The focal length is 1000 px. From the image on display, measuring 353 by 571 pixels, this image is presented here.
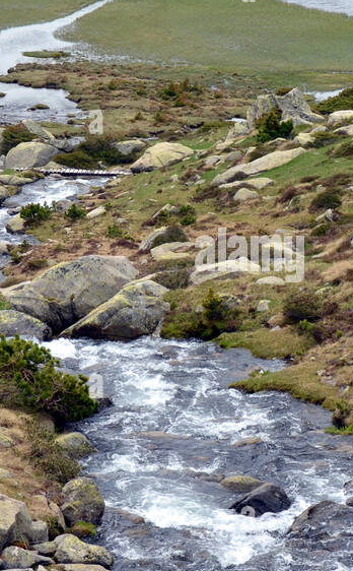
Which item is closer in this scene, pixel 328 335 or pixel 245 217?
pixel 328 335

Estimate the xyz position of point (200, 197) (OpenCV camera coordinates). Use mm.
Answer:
(1330, -4814, 54862)

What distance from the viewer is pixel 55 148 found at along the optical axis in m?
67.4

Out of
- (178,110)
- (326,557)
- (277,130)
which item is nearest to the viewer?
(326,557)

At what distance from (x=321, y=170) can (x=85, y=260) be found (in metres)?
15.6

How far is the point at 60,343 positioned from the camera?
40.1 m

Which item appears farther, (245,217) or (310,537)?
(245,217)

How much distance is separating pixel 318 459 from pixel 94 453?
7.05 meters

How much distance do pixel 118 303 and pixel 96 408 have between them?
7.39m

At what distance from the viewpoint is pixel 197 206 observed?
53863 mm

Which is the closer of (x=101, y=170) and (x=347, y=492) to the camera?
(x=347, y=492)

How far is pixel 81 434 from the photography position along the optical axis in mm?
32219

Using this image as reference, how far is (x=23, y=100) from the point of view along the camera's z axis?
80755mm

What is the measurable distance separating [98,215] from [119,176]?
32.8ft

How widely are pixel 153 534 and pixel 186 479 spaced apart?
114 inches

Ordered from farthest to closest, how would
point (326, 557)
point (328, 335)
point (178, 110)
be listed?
point (178, 110)
point (328, 335)
point (326, 557)

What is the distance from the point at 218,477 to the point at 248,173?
2910cm

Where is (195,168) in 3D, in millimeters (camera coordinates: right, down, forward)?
(1159, -7071, 60398)

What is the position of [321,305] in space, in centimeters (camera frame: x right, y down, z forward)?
(570, 78, 3902)

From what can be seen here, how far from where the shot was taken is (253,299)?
41.7 m

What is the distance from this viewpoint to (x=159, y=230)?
50.1 m

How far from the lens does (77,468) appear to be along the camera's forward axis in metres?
30.1

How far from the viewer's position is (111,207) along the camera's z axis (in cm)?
5670
